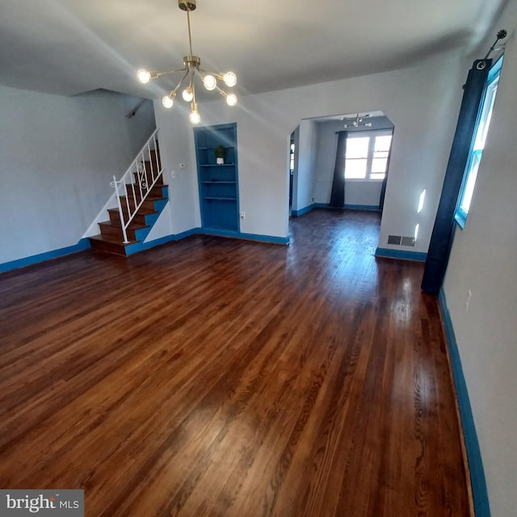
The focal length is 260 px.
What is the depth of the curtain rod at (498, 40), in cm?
195.9
